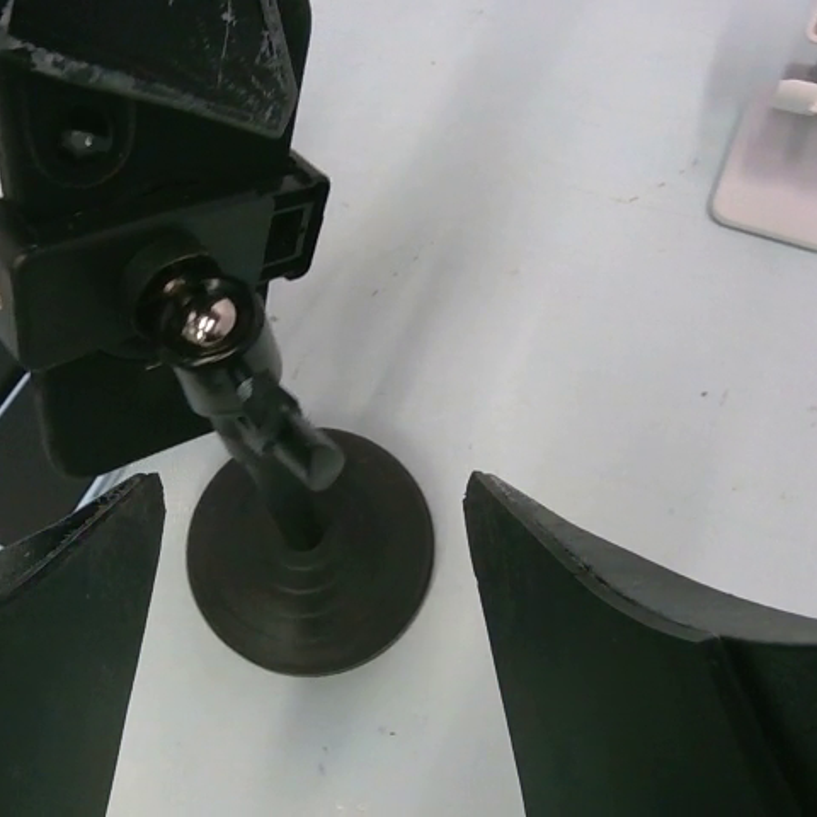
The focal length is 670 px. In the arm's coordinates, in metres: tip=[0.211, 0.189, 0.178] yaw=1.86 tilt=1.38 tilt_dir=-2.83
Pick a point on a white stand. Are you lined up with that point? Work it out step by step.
White stand: at (783, 188)
Going straight down, the gripper lands at: (367, 621)
Error right in the picture ≈ 0.237 m
Error up in the picture ≈ 0.222 m
Picture right, in the arm's axes = (cos(yaw), sin(yaw)) = (cos(1.86), sin(1.86)) = (-0.285, 0.958)
Picture up, in the arm's axes = (-sin(yaw), cos(yaw)) = (-0.958, -0.285)
Move = error right × picture right + error up × picture up = 0.237 × (-0.285, 0.958) + 0.222 × (-0.958, -0.285) = (-0.280, 0.164) m
Target = tip + move = (0.211, 0.189) + (-0.280, 0.164) = (-0.069, 0.353) m
Distance to move = √((-0.280)² + 0.164²) = 0.324 m
Lined up (within 0.02 m)? 0.324 ≥ 0.02, so no
